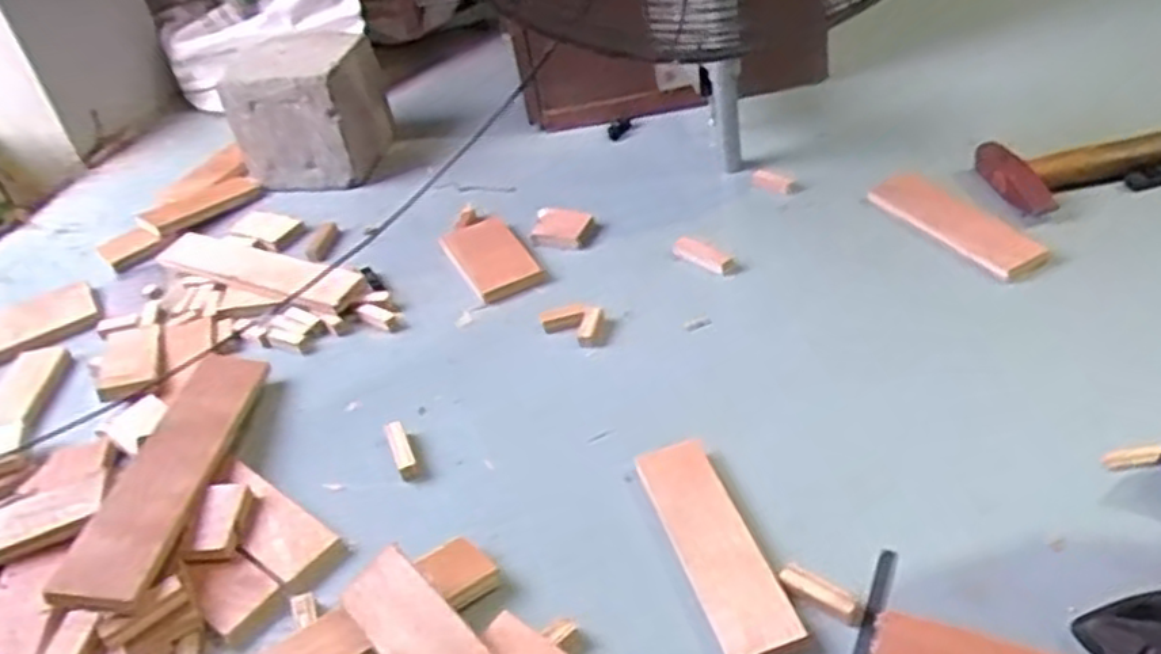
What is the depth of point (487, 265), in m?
0.981
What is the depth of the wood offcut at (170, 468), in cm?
74.2
